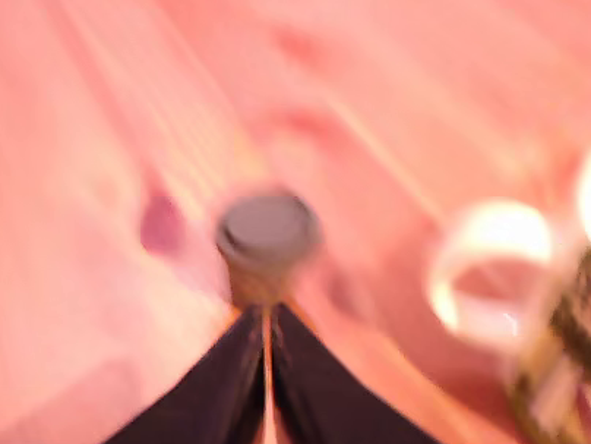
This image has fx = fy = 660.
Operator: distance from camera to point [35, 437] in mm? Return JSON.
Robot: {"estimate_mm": 192}
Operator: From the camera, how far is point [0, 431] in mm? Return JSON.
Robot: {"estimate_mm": 191}
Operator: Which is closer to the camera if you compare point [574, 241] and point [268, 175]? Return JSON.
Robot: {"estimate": "point [574, 241]"}
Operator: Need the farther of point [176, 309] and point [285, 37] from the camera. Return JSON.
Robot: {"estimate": "point [285, 37]"}
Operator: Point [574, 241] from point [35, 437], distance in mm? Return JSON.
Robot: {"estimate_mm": 157}
